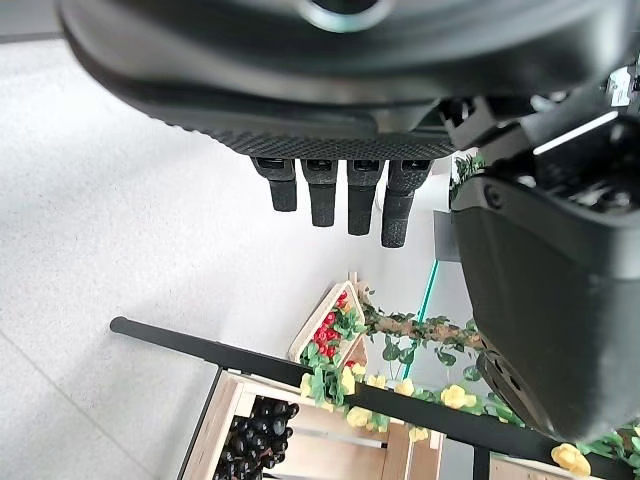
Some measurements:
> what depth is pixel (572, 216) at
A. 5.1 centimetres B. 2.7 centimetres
A
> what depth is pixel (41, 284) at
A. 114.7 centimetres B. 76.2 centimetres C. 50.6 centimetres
C
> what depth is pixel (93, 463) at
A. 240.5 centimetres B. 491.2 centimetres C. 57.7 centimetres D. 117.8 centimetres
C
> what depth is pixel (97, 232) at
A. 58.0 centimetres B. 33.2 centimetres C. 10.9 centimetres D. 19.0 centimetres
A
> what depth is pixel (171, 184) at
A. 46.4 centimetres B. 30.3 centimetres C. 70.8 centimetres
C
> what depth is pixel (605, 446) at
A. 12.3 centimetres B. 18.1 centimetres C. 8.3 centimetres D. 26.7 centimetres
D
